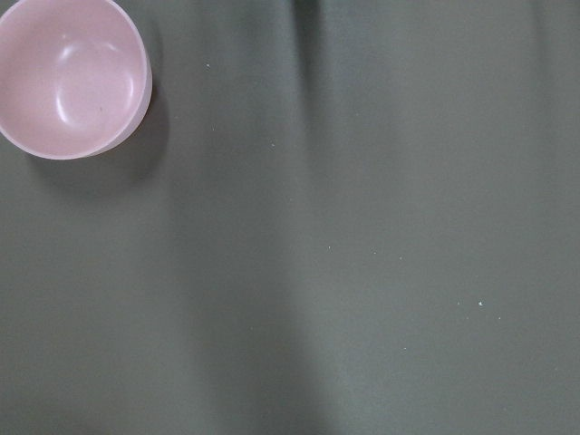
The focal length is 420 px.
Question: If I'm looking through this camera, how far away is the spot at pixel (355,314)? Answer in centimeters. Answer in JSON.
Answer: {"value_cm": 36.3}

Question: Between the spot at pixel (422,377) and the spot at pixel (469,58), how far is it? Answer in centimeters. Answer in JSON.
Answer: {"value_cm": 27.6}

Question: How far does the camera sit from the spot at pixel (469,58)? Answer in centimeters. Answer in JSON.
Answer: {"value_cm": 35.7}

